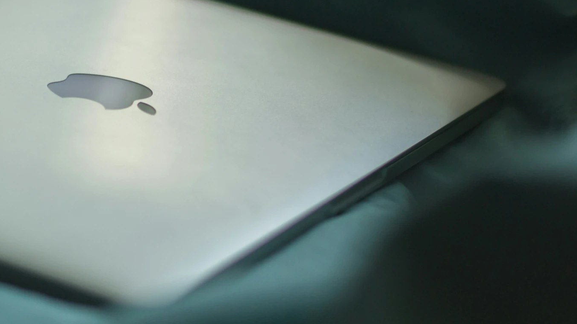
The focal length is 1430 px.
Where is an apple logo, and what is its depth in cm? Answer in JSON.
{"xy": [103, 91], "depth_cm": 62.5}
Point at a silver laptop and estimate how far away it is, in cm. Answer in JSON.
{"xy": [74, 133], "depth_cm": 58.1}
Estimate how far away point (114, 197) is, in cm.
53.9
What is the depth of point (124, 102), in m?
0.614
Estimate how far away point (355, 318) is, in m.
0.471
